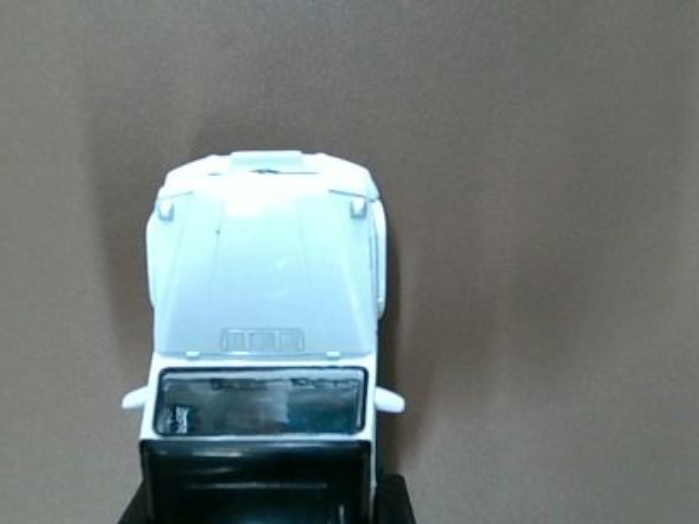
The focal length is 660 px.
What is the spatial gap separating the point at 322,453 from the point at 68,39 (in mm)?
110

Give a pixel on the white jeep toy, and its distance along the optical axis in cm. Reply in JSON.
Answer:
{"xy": [263, 357], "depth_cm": 13.1}

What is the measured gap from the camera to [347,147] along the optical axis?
154 mm

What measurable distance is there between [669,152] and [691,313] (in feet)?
0.129

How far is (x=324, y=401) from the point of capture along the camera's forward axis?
0.418 ft

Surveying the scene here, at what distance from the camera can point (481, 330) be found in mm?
162

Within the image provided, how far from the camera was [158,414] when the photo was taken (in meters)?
0.125

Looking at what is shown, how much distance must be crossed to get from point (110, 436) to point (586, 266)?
12.7cm

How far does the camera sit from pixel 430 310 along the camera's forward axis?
0.161 metres

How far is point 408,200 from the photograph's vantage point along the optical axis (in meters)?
0.156

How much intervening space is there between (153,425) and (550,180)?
0.338ft

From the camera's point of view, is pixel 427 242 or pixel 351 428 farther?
pixel 427 242

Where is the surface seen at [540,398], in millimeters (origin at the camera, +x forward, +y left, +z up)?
(165, -47, -34)

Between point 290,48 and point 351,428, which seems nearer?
point 351,428

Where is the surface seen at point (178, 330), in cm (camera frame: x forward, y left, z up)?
(13.1, 3.4, -1.4)

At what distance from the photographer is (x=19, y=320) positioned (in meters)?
0.162

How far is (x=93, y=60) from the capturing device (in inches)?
5.89
